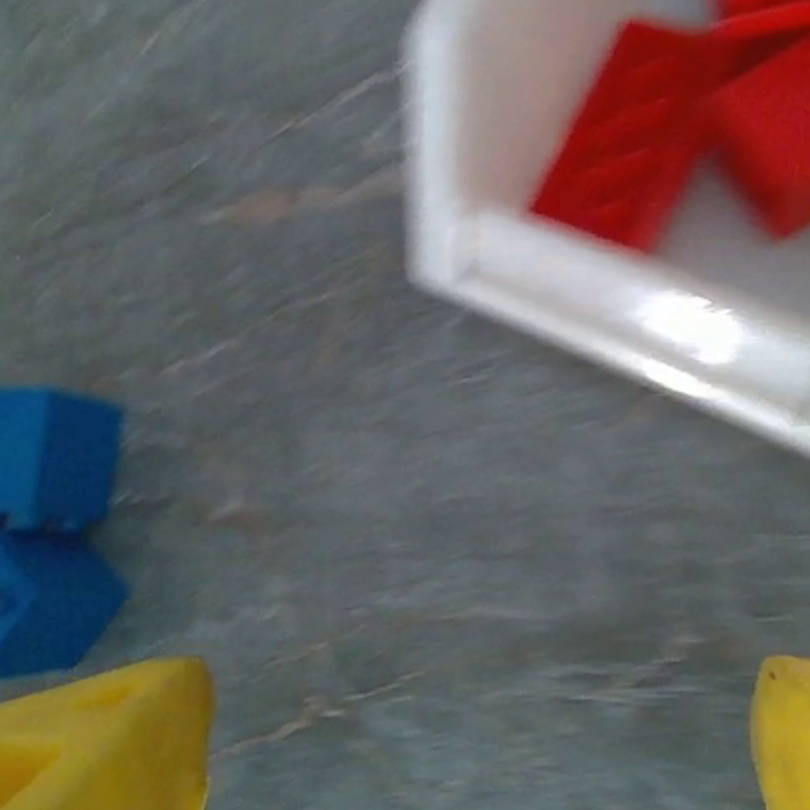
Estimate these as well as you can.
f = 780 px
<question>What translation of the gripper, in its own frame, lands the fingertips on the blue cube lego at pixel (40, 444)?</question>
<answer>Left by 134mm, down by 40mm and forward by 135mm</answer>
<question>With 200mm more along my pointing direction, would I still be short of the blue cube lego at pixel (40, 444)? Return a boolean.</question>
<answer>False</answer>
